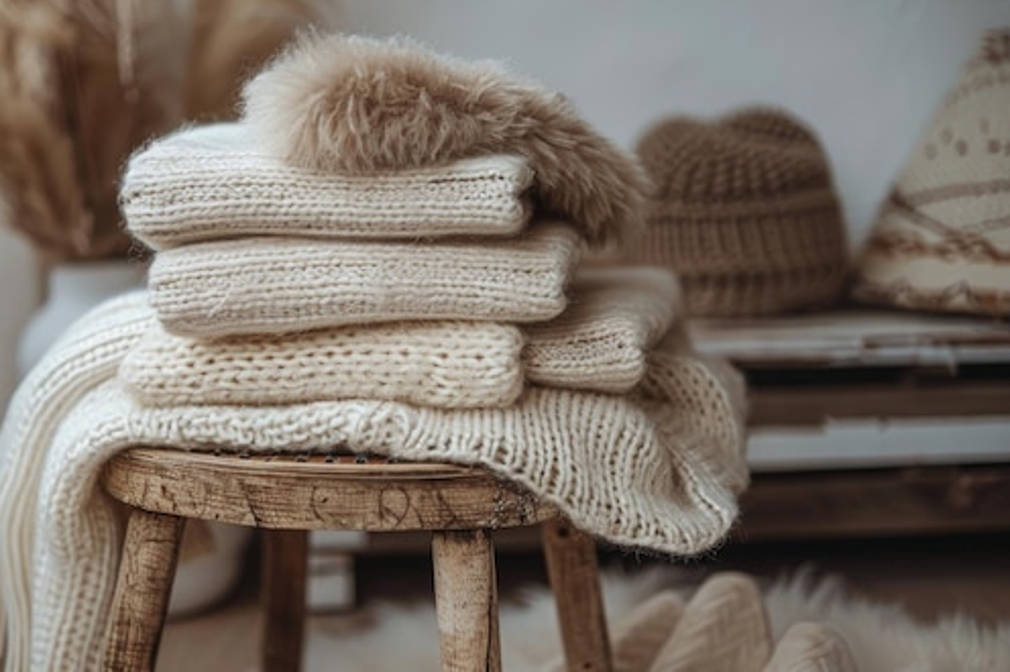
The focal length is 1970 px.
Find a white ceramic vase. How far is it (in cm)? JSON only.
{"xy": [29, 351], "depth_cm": 197.7}
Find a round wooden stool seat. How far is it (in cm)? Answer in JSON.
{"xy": [320, 493], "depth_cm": 115.5}
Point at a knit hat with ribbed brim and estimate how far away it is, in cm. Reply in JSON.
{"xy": [744, 214], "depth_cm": 204.7}
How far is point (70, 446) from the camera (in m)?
1.218
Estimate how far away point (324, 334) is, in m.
1.201
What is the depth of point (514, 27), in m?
2.321
